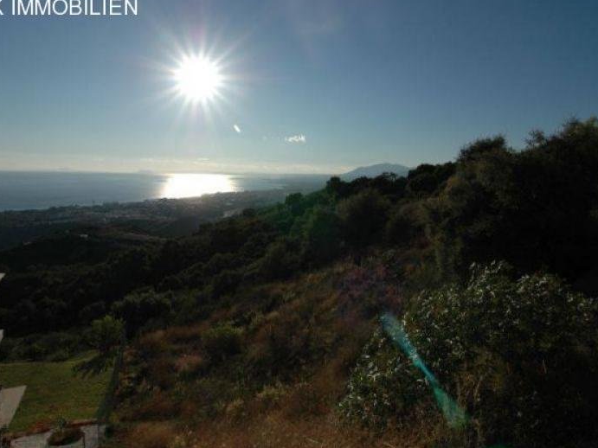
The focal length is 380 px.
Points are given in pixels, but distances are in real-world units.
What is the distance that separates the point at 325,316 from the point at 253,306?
674 centimetres

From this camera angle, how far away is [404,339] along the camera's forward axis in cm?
500

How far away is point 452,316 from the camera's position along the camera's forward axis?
14.5 feet

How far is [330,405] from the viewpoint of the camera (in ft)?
20.7

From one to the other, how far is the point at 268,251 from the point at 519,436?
2531 cm

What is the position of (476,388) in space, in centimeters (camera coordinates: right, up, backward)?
(165, -154, -346)

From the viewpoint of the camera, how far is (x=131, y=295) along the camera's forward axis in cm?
2932

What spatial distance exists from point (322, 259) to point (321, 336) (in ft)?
45.3

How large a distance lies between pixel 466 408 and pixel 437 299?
5.41ft

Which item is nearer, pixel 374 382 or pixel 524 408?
pixel 524 408

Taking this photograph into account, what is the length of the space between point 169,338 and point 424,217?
41.9 feet

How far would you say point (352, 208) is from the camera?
23.9 meters

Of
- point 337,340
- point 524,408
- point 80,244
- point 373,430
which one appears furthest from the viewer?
point 80,244

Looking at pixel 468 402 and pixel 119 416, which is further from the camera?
pixel 119 416

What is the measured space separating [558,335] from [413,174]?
3831 centimetres

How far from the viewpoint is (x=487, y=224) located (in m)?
8.87

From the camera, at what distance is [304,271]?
23444 mm

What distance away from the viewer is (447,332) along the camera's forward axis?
436cm

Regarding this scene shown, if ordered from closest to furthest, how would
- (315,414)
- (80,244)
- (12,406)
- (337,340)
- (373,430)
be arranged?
1. (373,430)
2. (315,414)
3. (337,340)
4. (12,406)
5. (80,244)

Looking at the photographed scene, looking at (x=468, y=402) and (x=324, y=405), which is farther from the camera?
(x=324, y=405)

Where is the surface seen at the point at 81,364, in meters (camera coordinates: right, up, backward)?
(-9.44, -6.13, -16.86)

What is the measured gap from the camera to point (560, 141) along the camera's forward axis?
9.73 m

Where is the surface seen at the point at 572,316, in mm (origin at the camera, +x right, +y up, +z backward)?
(2689, -917, -3623)
